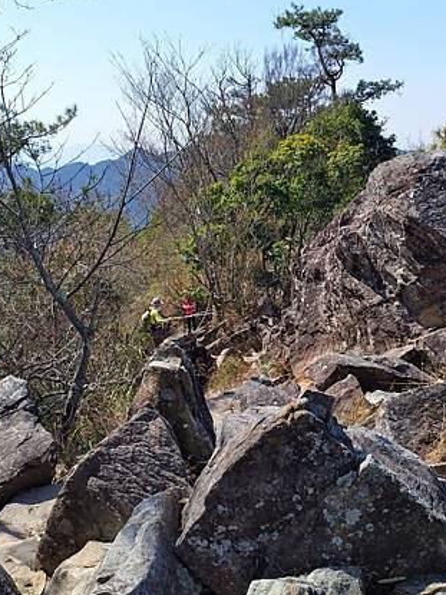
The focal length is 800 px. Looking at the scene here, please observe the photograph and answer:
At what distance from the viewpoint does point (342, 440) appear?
3.18 metres

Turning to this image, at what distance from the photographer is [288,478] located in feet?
10.1

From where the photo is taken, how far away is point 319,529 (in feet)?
9.99

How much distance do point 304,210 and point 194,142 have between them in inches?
155

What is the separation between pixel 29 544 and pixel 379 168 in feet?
19.3

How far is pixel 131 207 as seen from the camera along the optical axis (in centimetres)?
2183

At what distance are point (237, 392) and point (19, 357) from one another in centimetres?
334

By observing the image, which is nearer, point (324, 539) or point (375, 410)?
point (324, 539)

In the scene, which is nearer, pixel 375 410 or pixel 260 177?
pixel 375 410

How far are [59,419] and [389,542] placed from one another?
15.7ft

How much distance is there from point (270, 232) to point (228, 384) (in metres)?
3.91

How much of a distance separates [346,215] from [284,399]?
13.3ft

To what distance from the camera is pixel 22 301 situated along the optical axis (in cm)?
931

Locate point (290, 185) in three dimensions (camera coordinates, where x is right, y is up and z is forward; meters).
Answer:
(1.02, 1.70, 11.99)

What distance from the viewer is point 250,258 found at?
469 inches

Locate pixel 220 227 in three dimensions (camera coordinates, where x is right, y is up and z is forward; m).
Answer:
(-0.04, 1.08, 12.24)

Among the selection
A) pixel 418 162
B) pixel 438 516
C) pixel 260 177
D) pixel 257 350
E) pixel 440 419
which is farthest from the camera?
pixel 260 177

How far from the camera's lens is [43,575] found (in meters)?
3.70

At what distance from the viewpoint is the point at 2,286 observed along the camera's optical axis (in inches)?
359

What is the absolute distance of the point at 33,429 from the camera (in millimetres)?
5334

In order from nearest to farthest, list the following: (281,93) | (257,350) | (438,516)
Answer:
(438,516) → (257,350) → (281,93)

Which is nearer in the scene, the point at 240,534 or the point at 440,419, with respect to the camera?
the point at 240,534

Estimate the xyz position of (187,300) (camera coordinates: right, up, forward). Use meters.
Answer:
(-0.54, -0.04, 12.11)
